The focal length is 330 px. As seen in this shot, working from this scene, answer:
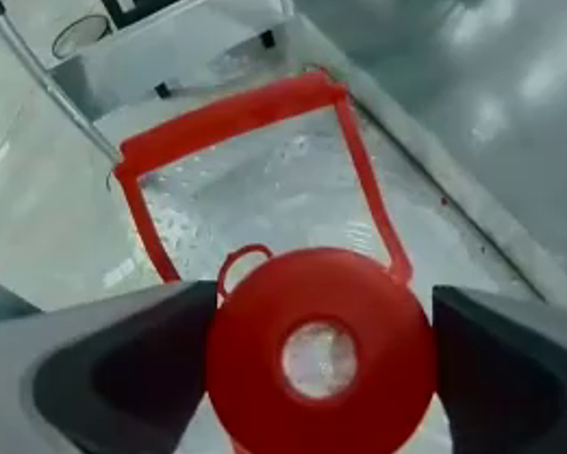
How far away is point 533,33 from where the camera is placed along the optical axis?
62.8 centimetres

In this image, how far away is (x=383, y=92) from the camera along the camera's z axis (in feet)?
2.125

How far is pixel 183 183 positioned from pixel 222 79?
1.735 feet

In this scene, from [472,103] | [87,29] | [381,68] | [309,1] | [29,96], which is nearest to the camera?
[472,103]

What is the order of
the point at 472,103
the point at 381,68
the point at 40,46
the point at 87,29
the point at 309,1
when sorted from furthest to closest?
the point at 40,46
the point at 87,29
the point at 309,1
the point at 381,68
the point at 472,103

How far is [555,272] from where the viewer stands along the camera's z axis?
48.9cm

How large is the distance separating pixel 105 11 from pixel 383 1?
4.920 ft

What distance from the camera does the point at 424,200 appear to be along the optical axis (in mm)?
665

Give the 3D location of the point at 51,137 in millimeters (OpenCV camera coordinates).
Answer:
(-925, -292, 1146)

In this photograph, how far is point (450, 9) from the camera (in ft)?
2.291

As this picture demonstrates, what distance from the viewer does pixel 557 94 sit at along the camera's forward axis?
1.855ft

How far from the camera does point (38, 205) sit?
1.046 m

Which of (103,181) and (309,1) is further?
(103,181)

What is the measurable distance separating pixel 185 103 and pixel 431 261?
37.15 inches

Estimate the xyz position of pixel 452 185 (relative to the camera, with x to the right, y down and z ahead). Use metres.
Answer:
(0.346, -0.071, 0.621)

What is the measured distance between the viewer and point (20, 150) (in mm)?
1156

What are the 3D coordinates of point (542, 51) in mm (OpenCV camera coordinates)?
(674, -416, 607)

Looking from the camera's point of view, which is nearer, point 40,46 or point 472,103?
point 472,103

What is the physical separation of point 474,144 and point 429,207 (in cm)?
16.4

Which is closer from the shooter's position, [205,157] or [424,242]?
[424,242]

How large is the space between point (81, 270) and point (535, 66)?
4.478 feet

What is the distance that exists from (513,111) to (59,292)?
1288 millimetres

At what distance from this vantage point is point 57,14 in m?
1.508
